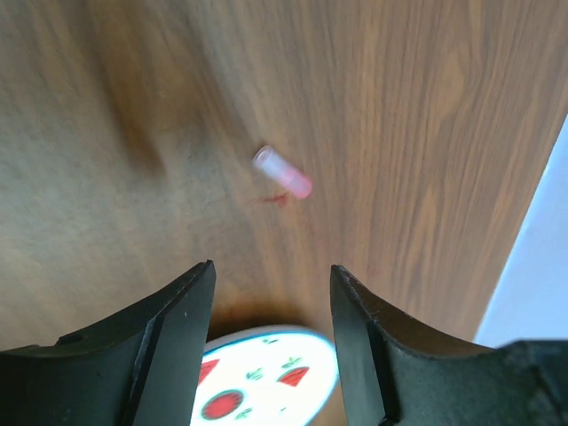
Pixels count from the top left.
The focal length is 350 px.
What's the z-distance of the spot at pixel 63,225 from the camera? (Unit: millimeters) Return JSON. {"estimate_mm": 162}
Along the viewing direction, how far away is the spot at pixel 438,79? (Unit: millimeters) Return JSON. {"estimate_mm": 221}
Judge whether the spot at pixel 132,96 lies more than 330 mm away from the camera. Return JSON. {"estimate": false}
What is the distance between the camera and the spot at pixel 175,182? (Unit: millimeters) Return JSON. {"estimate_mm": 176}
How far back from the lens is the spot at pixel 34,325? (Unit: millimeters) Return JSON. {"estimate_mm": 181}
